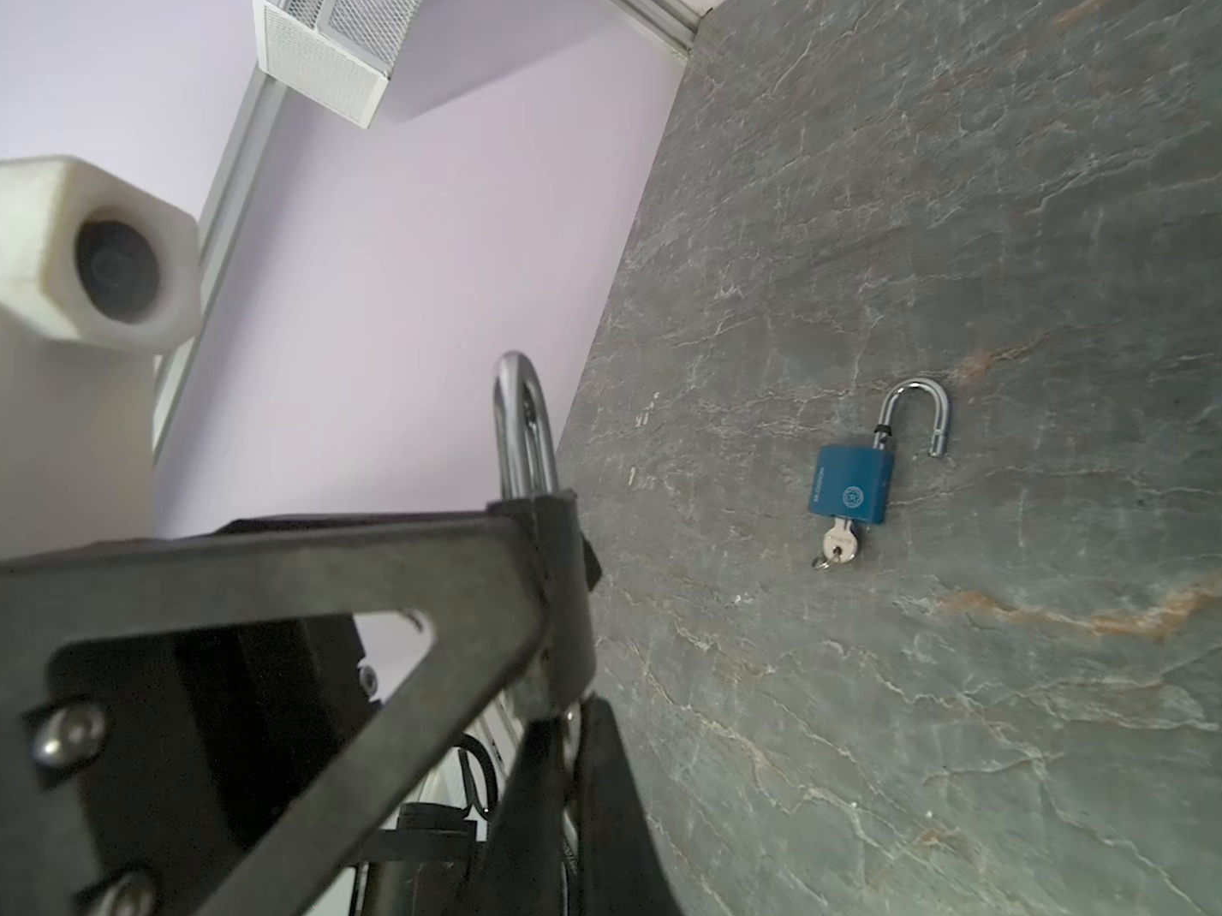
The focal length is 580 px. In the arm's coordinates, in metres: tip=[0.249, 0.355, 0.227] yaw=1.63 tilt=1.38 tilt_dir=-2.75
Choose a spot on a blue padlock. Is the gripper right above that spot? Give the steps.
Blue padlock: pixel (850, 472)
Going straight down, the gripper lands at: (1155, 822)
Error right in the image: about -0.043 m
Error up in the image: about 0.144 m
Image right, in the arm's axes = (cos(yaw), sin(yaw)) = (cos(1.63), sin(1.63)) = (-0.059, 0.998)
Image up, in the arm's axes = (-sin(yaw), cos(yaw)) = (-0.998, -0.059)
Move = error right * image right + error up * image up = -0.043 * (-0.059, 0.998) + 0.144 * (-0.998, -0.059) = (-0.141, -0.051) m
Goal = tip + move = (0.249, 0.355) + (-0.141, -0.051) = (0.108, 0.304) m
Length of the move = sqrt((-0.141)^2 + (-0.051)^2) = 0.150 m
Lined up (within 0.02 m)? 0.150 >= 0.02, so no
